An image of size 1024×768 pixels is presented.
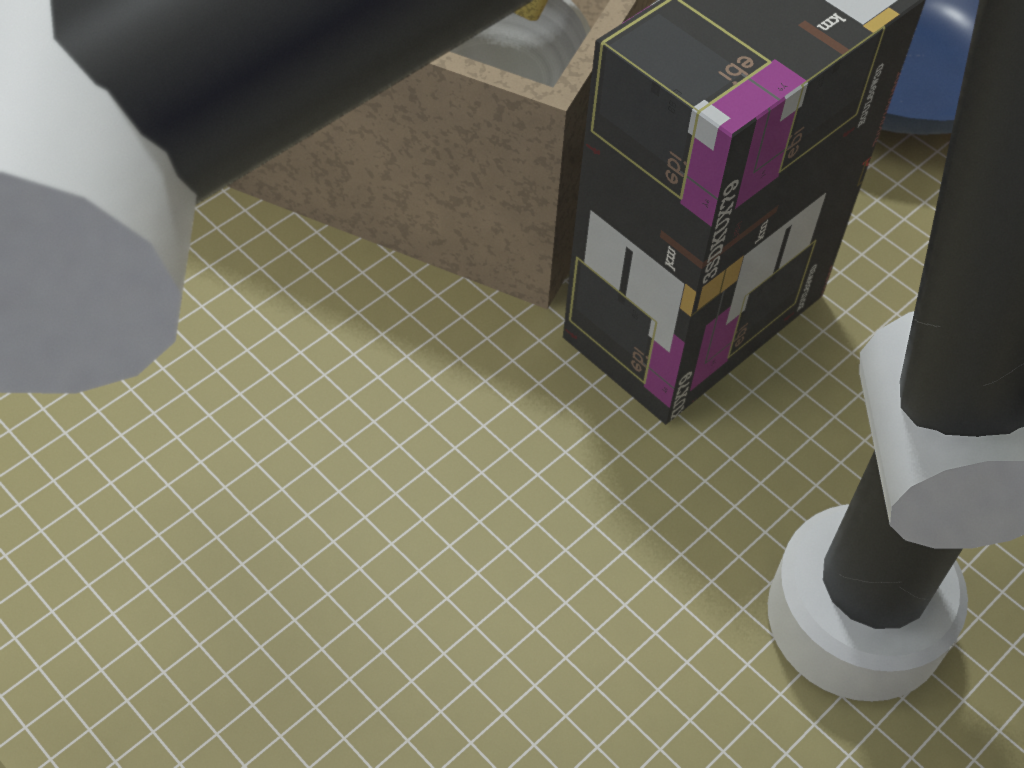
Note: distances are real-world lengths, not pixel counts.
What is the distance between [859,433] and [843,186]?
0.106 meters

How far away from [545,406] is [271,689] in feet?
0.539

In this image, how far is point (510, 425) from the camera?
1.923 feet

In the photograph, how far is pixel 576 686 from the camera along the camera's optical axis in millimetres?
520

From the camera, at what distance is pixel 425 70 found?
1.773 ft

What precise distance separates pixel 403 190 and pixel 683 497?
17.7 cm

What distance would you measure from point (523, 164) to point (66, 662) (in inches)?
10.14

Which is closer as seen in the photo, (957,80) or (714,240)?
(714,240)

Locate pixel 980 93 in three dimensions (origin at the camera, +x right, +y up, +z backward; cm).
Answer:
(10.3, 6.4, -30.8)

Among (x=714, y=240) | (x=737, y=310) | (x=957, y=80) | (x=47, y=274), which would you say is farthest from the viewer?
(x=957, y=80)

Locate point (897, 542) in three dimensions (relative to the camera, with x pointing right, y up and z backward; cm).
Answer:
(12.5, -5.1, -45.4)

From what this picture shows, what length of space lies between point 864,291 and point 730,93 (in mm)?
202

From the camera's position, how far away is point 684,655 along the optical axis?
1.736 ft

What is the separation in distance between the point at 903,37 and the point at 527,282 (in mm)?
191

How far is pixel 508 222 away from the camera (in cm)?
58.8

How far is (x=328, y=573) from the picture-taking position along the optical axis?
54.3 centimetres

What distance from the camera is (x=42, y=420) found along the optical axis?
1.899 feet

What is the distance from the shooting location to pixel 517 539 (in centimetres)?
55.5

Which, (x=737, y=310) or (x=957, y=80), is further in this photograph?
(x=957, y=80)

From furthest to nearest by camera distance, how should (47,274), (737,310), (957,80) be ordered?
(957,80)
(737,310)
(47,274)

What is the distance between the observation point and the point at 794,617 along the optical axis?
50.6 cm

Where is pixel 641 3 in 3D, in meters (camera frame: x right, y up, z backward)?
(0.053, 0.156, -0.573)
